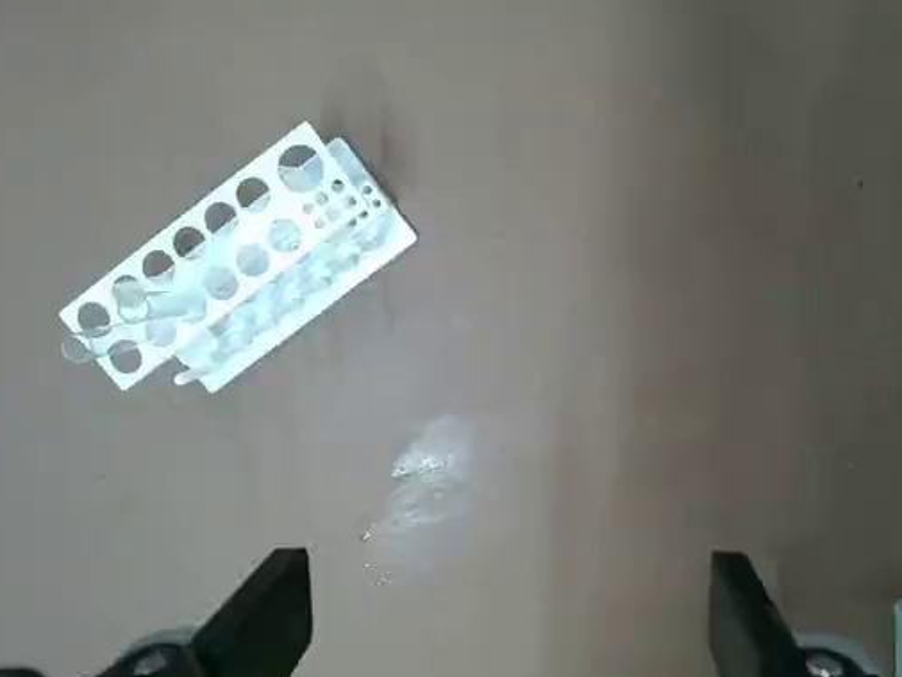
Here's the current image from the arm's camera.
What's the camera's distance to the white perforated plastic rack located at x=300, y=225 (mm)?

467 millimetres.

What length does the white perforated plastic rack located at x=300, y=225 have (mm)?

236 millimetres end to end.

